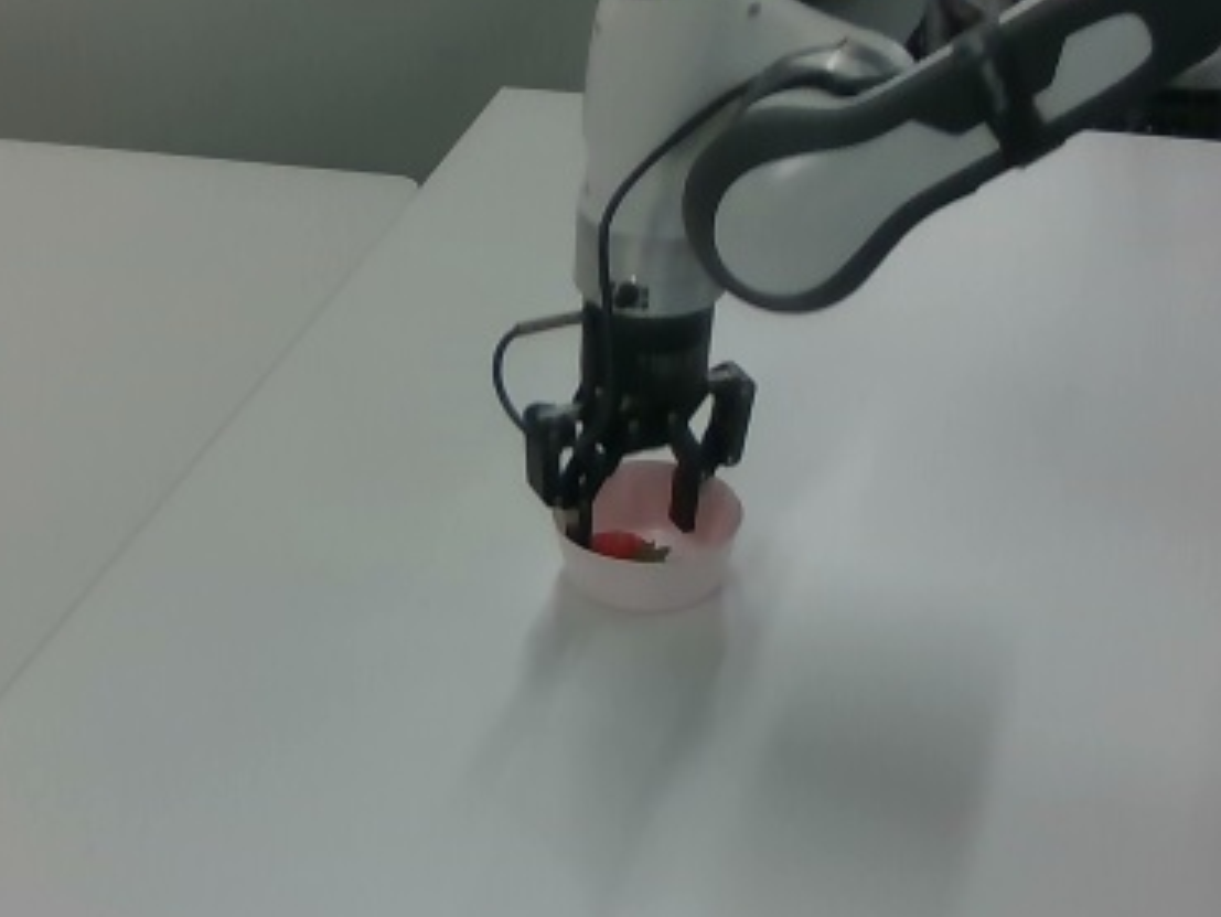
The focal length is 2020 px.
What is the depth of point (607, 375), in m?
1.140
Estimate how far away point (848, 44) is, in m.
1.014
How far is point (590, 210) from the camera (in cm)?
108.5
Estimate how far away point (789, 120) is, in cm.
93.9
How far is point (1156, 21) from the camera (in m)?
0.871
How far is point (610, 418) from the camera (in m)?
1.167
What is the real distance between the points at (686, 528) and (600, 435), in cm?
10.3
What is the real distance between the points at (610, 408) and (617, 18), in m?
0.232
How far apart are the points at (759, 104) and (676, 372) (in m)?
0.188
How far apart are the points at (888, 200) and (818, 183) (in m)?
0.033
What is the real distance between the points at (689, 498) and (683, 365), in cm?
11.9
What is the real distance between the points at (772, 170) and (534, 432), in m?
0.267
